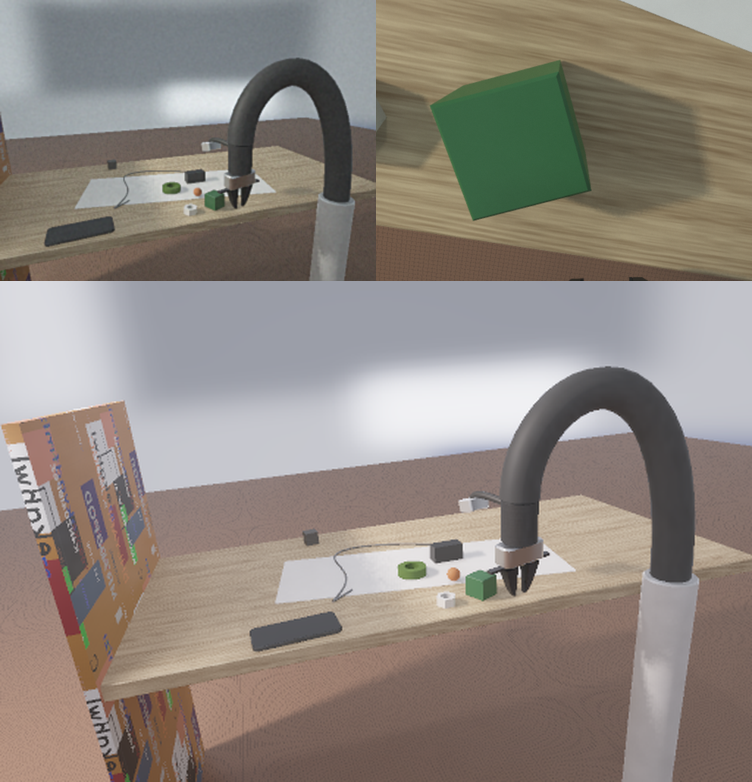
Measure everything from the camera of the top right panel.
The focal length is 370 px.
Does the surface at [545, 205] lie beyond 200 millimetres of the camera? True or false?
False
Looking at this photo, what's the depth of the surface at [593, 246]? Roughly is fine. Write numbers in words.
One hundred seventy-six millimetres
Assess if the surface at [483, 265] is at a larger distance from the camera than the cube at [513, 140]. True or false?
True
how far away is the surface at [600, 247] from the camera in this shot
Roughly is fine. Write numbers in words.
One hundred seventy-six millimetres
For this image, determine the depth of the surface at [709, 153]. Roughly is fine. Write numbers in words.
One hundred sixty-two millimetres
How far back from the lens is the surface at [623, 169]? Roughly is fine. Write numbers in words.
One hundred sixty-four millimetres
